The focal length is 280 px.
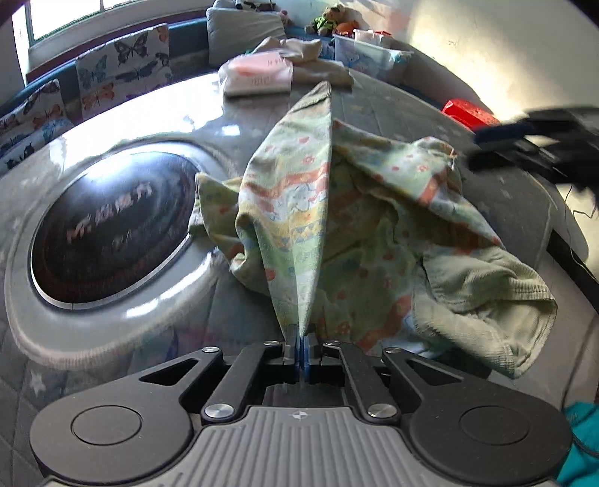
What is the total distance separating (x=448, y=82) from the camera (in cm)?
121.8

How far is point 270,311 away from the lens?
0.661 ft

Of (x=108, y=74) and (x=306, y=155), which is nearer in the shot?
(x=306, y=155)

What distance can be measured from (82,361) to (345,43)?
1.826 m

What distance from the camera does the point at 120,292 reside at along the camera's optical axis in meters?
0.201

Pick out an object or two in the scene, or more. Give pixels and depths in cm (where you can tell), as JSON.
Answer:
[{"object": "grey quilted table", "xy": [393, 112], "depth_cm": 42.9}, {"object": "round black cooktop", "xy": [112, 225], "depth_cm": 24.1}, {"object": "red stool", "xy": [468, 112], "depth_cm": 101.0}, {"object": "pale green printed garment", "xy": [337, 210]}, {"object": "clear bin", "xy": [370, 53]}]

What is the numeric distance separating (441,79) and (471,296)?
168.3 cm

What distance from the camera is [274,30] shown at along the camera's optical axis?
1479 mm

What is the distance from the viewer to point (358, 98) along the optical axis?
17.83 inches

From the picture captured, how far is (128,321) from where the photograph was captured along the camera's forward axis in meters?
0.186

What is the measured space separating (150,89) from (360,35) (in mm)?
1277

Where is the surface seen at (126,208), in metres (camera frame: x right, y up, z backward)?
(-0.189, 0.059, -0.255)

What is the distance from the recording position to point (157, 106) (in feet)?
1.313

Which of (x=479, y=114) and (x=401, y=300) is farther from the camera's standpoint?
(x=479, y=114)

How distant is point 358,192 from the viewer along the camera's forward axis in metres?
0.252

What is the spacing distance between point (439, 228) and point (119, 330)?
0.933 feet

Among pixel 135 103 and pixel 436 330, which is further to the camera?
pixel 135 103

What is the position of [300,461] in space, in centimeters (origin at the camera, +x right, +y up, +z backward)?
(0.0, -4.2, -4.8)
